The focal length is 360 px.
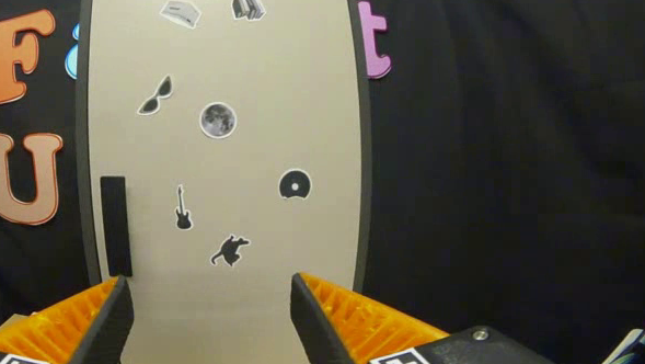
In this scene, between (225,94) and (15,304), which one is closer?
(225,94)

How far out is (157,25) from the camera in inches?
15.32

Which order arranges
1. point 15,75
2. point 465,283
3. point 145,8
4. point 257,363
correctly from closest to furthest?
point 145,8 → point 257,363 → point 15,75 → point 465,283

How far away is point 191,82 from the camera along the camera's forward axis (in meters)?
0.420

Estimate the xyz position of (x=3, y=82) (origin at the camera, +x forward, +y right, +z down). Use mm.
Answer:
(701, -912, -311)

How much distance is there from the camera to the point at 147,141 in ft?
1.339

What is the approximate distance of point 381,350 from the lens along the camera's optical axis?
4.08 inches

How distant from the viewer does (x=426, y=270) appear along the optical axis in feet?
3.993

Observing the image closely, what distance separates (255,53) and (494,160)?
0.796m

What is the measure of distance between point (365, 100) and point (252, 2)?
231 mm

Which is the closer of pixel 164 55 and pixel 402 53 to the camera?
pixel 164 55

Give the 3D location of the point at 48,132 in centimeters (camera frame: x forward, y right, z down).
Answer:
(78.2, -75.5, -14.1)

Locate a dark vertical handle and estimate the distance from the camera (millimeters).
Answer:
(115, 225), 395 millimeters

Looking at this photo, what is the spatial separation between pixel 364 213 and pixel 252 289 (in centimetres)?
20.6

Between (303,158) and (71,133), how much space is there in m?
0.736

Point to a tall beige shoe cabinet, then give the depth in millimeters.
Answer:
[221,161], 451 millimeters

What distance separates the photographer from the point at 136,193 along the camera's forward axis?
41.1 cm

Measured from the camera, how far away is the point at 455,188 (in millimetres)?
1130

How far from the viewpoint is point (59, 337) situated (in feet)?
0.279
